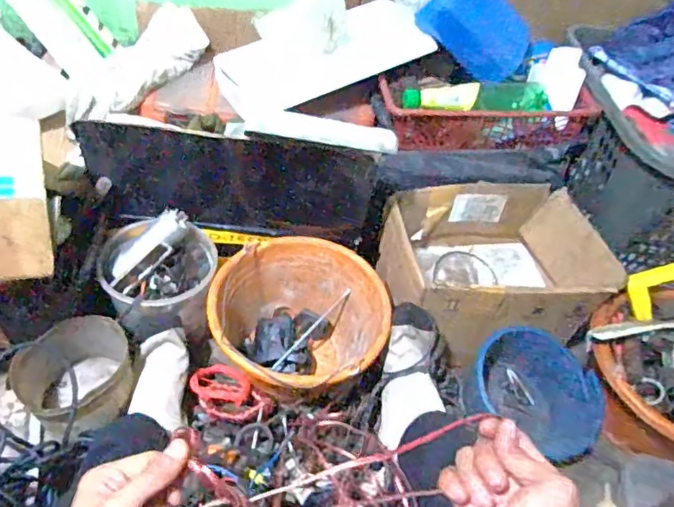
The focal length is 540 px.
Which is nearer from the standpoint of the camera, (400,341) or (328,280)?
(400,341)

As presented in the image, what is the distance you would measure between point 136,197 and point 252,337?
0.957 ft

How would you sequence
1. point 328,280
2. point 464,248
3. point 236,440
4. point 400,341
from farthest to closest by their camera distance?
point 464,248 → point 328,280 → point 400,341 → point 236,440

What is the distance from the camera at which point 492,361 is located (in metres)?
0.913

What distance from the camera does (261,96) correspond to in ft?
2.742

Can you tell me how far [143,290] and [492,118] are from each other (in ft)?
2.019

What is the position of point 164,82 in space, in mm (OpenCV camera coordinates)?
(-296, -293, 885)

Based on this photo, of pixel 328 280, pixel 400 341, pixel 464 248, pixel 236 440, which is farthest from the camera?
pixel 464 248

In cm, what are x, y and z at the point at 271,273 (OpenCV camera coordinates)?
(-11.0, 3.3, 87.7)

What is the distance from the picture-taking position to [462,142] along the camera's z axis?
91.3 cm

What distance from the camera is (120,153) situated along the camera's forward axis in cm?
74.9

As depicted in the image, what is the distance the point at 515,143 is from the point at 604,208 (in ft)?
0.595

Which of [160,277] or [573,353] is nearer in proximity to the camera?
[160,277]

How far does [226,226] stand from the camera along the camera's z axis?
33.25 inches

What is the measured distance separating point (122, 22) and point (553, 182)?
803 millimetres

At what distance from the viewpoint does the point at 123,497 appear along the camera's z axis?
0.338 m

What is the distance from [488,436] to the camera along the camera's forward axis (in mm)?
414

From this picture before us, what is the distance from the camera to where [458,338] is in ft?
2.827

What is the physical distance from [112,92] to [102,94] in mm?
17

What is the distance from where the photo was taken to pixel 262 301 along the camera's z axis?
890 millimetres

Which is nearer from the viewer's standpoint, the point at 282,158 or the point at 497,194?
the point at 282,158

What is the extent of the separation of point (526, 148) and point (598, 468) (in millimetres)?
500

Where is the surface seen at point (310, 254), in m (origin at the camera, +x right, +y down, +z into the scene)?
(-0.045, 0.002, 0.870)
